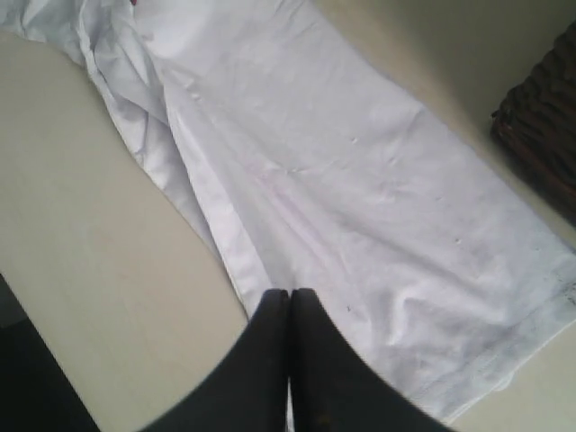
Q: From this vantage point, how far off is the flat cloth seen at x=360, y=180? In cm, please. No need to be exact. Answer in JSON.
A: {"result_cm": 33}
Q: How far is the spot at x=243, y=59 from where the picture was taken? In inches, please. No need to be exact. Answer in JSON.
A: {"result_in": 14}
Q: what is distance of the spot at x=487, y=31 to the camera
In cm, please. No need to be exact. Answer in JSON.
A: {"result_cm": 36}
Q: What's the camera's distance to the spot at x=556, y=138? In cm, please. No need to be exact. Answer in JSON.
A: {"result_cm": 27}
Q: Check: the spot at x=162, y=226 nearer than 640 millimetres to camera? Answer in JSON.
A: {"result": true}
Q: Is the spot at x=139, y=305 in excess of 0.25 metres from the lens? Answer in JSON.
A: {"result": true}
